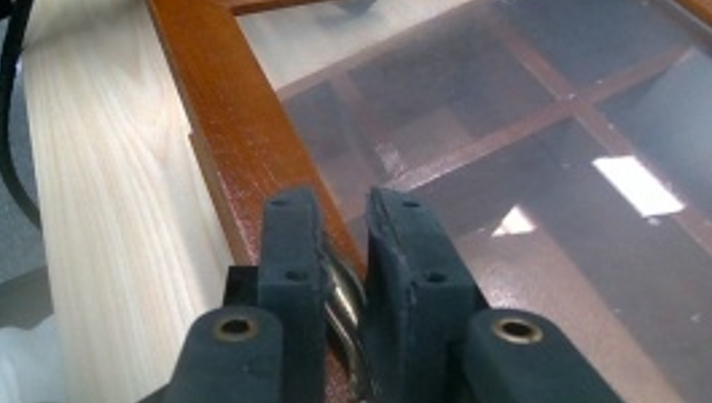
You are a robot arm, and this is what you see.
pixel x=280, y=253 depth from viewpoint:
8.7cm
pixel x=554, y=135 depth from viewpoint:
20.6cm
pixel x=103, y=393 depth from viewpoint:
23.2cm
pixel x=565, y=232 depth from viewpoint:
18.3cm
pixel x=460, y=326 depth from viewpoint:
8.2cm
